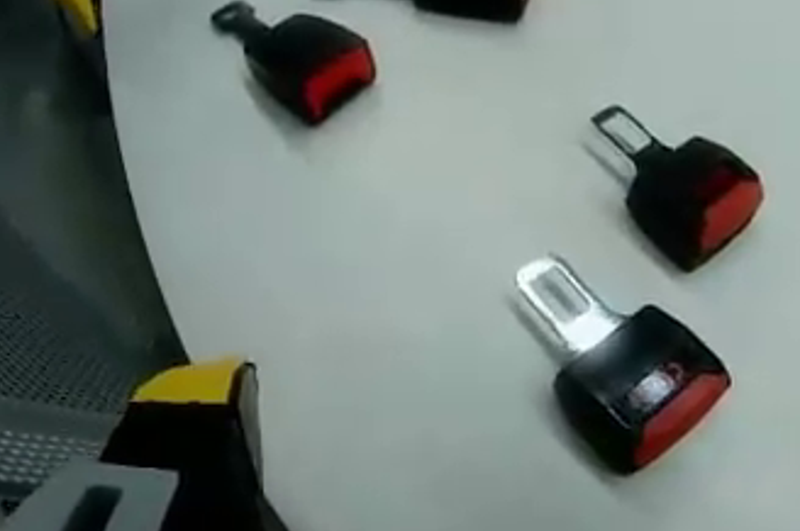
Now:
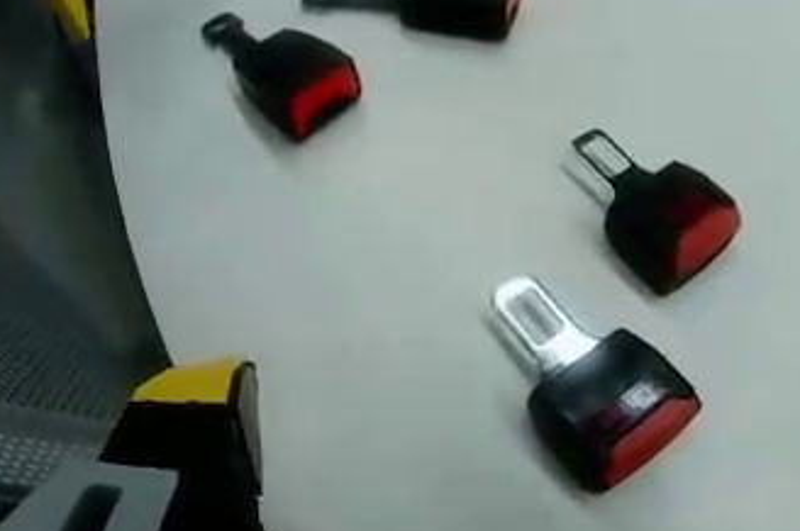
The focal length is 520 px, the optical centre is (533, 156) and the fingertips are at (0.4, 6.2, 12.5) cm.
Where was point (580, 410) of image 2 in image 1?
[608, 389]
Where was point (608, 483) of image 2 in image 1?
[637, 464]
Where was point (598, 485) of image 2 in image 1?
[627, 467]
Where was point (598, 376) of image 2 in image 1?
[626, 355]
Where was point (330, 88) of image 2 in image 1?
[344, 72]
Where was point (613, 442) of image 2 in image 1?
[643, 420]
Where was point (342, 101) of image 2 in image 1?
[357, 84]
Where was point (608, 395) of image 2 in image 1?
[636, 374]
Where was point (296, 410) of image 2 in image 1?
[309, 401]
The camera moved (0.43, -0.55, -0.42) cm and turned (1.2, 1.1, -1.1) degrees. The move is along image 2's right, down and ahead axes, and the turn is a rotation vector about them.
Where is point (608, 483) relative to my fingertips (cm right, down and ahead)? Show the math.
In image 1: (637, 464)
Lens distortion: too large to triangulate
Depth by eye ≈ 15.9 cm
Right of the camera ≈ 2.7 cm
Down from the camera ≈ 11.8 cm
From the fingertips = (right, down, depth) - fingertips = (2.7, 11.8, 15.9) - (0.4, 6.2, 12.5) = (2.3, 5.6, 3.4) cm
If I closed now, would that point be between the fingertips? no
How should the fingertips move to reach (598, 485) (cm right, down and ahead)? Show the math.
In image 1: (627, 467)
Lens distortion: too large to triangulate
Depth by eye ≈ 16.2 cm
Right of the camera ≈ 2.4 cm
Down from the camera ≈ 12.1 cm
From the fingertips = (right, down, depth) - fingertips = (2.4, 12.1, 16.2) - (0.4, 6.2, 12.5) = (2.0, 5.9, 3.7) cm
If I closed now, would that point be between the fingertips? no
